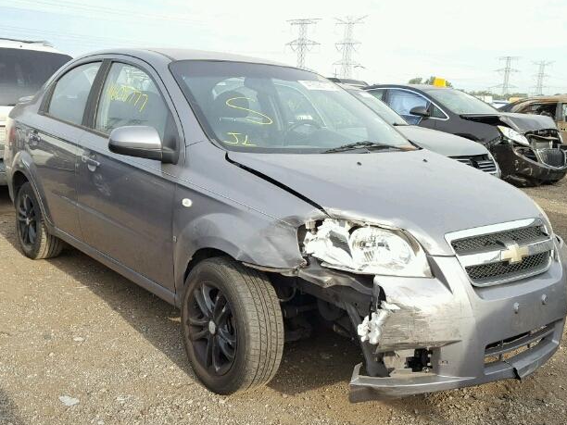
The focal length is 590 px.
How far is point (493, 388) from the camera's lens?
3132 mm

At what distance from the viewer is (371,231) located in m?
2.51

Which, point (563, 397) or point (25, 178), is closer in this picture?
point (563, 397)

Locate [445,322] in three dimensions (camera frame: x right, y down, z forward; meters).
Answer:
(0.65, 0.44, 2.36)

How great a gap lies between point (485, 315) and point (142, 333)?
7.01 feet

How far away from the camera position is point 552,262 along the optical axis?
9.50ft

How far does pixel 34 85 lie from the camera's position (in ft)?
24.1

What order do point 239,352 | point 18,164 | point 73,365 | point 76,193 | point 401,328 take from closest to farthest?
point 401,328 < point 239,352 < point 73,365 < point 76,193 < point 18,164

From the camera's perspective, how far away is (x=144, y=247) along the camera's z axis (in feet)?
11.2

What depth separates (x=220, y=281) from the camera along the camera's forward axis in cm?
279

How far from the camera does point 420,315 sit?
2330mm

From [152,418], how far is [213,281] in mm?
706

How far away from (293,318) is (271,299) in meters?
0.33

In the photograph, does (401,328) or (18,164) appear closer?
(401,328)

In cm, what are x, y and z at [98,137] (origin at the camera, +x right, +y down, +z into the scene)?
(-120, -49, 382)

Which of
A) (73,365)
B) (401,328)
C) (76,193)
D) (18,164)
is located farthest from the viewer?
(18,164)

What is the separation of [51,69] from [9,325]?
4.75 m

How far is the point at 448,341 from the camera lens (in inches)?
93.8

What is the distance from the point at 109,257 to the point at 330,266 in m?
1.88

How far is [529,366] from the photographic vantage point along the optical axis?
2.68 metres

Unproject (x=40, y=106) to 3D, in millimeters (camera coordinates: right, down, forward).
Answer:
(-1958, -850, 4737)

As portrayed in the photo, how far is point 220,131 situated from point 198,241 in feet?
2.11

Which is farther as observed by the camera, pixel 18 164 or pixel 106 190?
pixel 18 164
